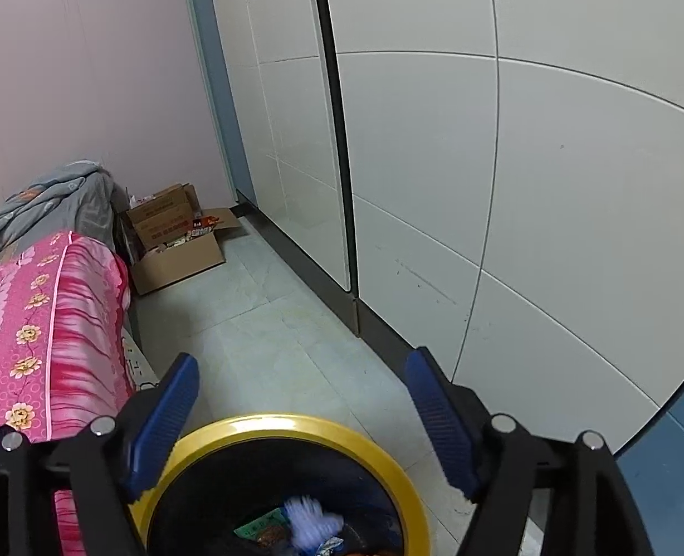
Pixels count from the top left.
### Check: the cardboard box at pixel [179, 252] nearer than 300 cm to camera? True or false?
true

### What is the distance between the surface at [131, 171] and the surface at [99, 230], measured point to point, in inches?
~24.8 in

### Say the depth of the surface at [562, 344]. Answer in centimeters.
~40.2 cm

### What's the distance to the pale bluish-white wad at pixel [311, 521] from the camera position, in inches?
~14.9 in

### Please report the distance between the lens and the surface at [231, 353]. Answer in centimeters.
~108.4 cm

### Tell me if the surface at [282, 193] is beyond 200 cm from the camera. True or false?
false

